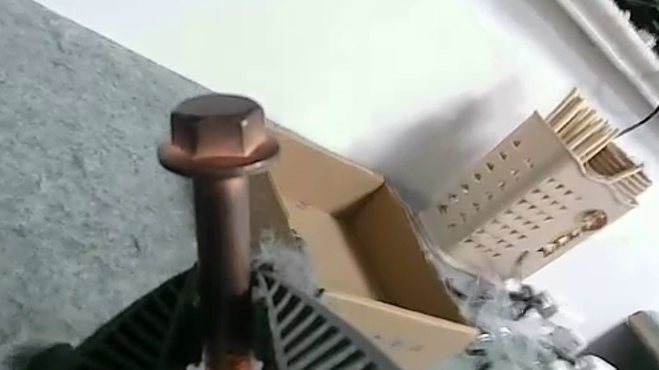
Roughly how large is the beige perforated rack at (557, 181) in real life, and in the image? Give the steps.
True size ≈ 21.5 cm
Opposite edges: (452, 256), (615, 137)
Size in pixels = √((615 - 452)² + (256 - 137)²) = 202 px
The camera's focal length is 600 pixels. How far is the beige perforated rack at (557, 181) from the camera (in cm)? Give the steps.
Depth = focal length · true size / size in pixels = 600 · 21.5 / 202 = 63.9 cm
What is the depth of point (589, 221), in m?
0.68
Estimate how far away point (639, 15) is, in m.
0.71
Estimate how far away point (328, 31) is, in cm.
53.0
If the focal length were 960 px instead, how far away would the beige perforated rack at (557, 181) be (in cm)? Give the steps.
Depth = focal length · true size / size in pixels = 960 · 21.5 / 202 = 102.2 cm
